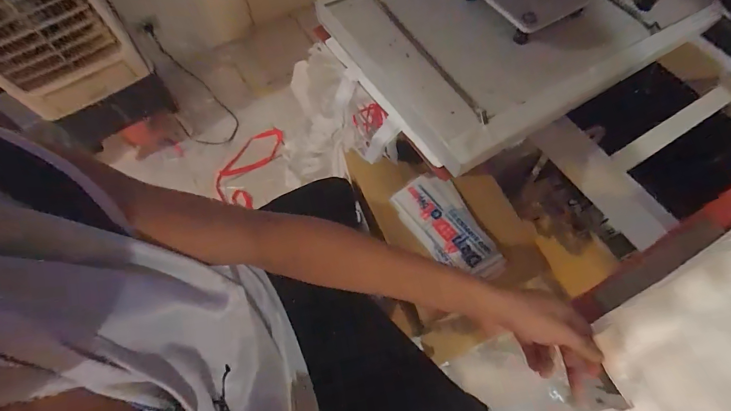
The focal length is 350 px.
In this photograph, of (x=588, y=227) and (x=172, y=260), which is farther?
(x=588, y=227)

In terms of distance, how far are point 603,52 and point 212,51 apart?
1674 millimetres

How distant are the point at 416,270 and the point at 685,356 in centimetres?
32.9

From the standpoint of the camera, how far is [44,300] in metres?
0.171

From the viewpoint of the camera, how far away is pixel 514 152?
108.1 cm

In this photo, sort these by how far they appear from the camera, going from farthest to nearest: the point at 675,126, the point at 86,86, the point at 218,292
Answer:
the point at 86,86 > the point at 675,126 > the point at 218,292

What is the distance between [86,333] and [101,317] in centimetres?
1.4

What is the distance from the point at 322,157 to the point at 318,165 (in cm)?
3.7

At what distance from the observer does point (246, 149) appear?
149.6 centimetres

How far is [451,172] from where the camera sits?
1.684 feet

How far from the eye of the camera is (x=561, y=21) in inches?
22.23

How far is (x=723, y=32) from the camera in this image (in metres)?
0.675

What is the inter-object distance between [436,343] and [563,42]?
81.7 centimetres

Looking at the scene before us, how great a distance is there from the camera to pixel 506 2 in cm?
55.4

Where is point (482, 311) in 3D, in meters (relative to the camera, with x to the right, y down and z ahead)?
(0.131, 0.119, 0.388)

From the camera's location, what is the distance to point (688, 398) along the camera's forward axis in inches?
15.26

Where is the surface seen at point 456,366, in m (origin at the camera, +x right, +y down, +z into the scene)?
(0.290, 0.512, 1.100)

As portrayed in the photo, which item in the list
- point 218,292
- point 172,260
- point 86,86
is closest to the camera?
point 172,260

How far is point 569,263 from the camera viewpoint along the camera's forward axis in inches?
42.74

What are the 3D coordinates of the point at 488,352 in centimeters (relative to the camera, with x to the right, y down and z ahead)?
(40.1, 47.8, 112.6)

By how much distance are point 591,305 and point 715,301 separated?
133 mm

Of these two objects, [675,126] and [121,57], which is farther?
[121,57]
